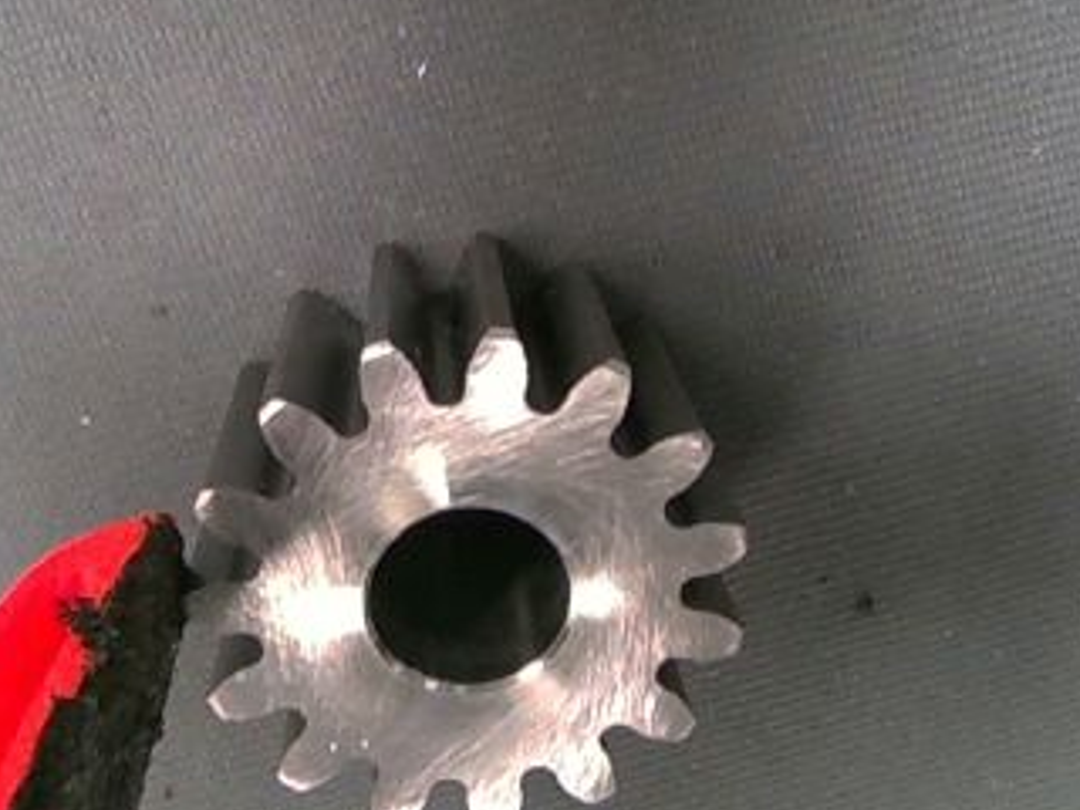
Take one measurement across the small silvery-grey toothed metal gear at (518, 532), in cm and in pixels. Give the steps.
Real span ~ 3.7 cm
Endpoints: (218, 542), (731, 525)
Span in pixels = sqrt((731 - 218)**2 + (542 - 525)**2) = 513 px
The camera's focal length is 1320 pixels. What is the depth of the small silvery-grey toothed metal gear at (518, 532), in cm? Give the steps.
Distance = focal length * real span / span in pixels = 1320 * 3.7 / 513 = 9.5 cm
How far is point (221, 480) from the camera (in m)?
0.091
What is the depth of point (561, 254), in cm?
11.5
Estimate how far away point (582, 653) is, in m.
0.097
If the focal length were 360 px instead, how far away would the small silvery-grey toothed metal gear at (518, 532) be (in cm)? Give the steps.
Distance = focal length * real span / span in pixels = 360 * 3.7 / 513 = 2.6 cm
